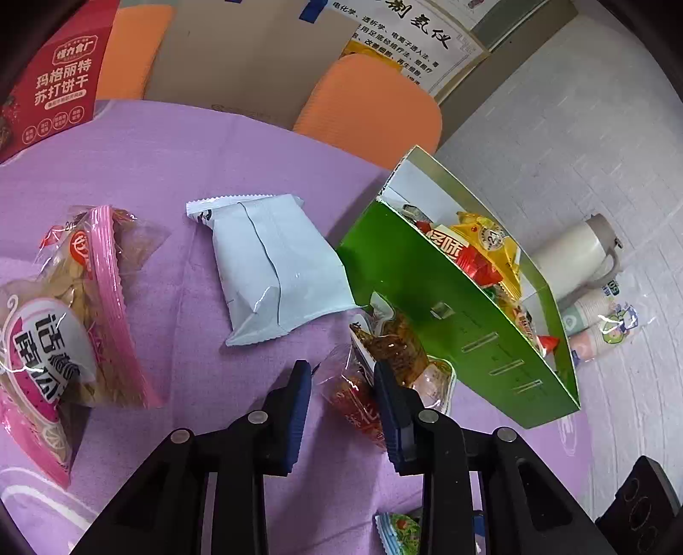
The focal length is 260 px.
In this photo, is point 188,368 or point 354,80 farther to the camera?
point 354,80

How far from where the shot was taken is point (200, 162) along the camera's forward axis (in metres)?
0.17

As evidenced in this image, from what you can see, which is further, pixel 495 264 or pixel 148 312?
pixel 495 264

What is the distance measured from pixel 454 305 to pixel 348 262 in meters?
0.07

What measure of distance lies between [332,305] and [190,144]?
0.19 meters

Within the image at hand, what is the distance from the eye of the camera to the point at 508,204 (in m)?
0.64

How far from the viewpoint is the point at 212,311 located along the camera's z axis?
0.390ft

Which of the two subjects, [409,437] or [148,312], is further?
[148,312]

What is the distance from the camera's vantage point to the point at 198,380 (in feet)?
0.32

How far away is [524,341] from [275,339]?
15.1cm

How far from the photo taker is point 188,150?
0.17 meters

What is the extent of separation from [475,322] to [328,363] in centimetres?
9.0

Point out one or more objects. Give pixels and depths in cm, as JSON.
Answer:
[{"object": "white packet", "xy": [278, 273], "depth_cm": 11.5}, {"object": "red packet", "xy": [357, 397], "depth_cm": 11.0}]

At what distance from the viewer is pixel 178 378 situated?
9.4 centimetres

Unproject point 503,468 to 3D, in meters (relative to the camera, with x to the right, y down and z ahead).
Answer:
(0.044, 0.046, 0.051)

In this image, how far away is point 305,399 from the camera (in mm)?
100

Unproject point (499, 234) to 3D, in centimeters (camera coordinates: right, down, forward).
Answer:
(14.3, -6.0, 20.3)

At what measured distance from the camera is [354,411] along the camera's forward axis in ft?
0.36
